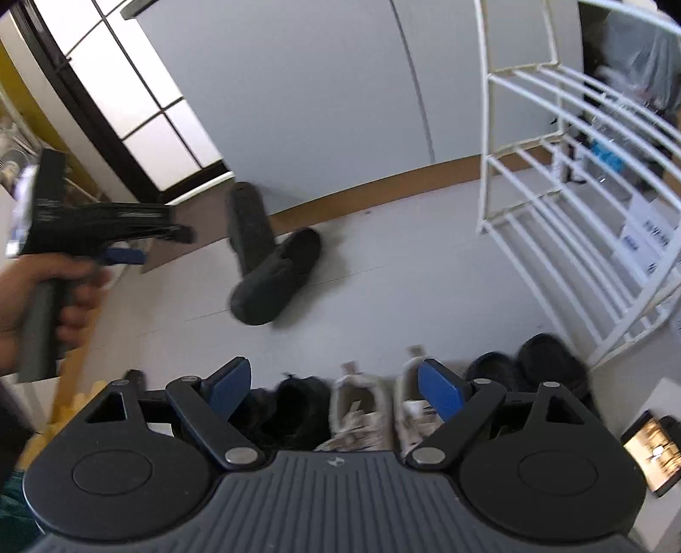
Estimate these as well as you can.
From the viewpoint of this photo, the spot at (x=433, y=130) is 0.694 meters away.
Depth comparison of the spot at (x=413, y=263) and the spot at (x=205, y=410): the farther is the spot at (x=413, y=263).
Of the spot at (x=567, y=367) and the spot at (x=587, y=317), the lower depth value goes to the spot at (x=567, y=367).
Comparing the spot at (x=504, y=129) and the spot at (x=150, y=311), the more distant object is the spot at (x=150, y=311).
Taking depth into account, the spot at (x=433, y=130) and the spot at (x=587, y=317) are 0.549 meters apart.
